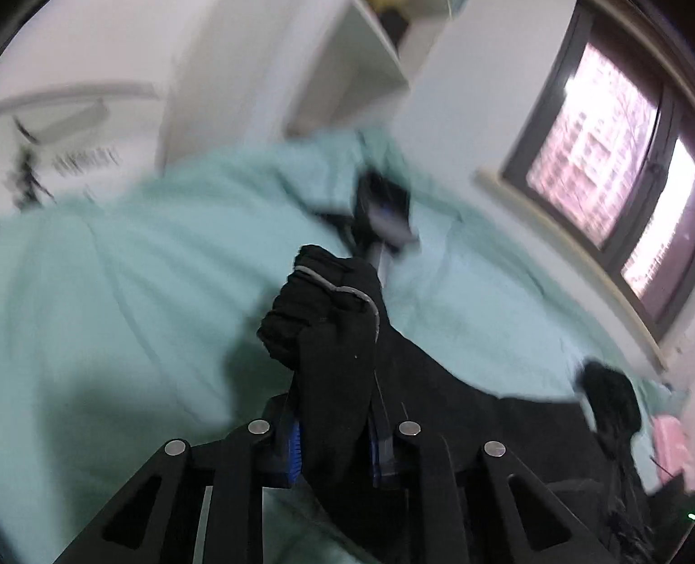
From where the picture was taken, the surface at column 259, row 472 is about 59 millimeters away.
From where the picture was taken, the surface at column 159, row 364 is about 117 millimeters away.
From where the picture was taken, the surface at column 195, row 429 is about 105 millimeters away.
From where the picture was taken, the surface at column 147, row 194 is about 194 millimeters away.
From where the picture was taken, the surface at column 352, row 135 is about 717 millimeters away.
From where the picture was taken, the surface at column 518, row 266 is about 735 millimeters away.
